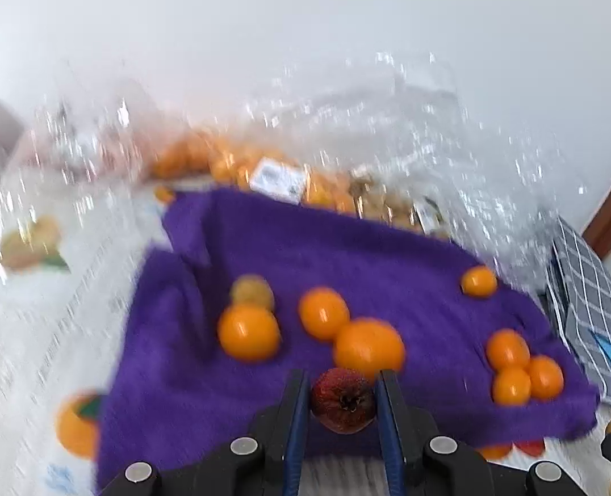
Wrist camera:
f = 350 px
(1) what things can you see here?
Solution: a gripper, a dark red fruit, orange fruits, a brownish round item, a purple cloth, clear plastic bags, a fruit-print tablecloth and something with a grid pattern on the right.
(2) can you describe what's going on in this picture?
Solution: a gripper is holding a small dark red fruit above a purple cloth with several orange fruits and a brownish round one on it. the cloth lies on a light tablecloth printed with fruit. behind it are clear plastic bags, some with more orange fruit inside, against a pale wall.
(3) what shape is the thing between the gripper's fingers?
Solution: round, like a ball
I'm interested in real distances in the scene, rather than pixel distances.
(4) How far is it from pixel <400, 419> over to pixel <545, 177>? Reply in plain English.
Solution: From pixel <400, 419> to pixel <545, 177> it is 0.315 metres.
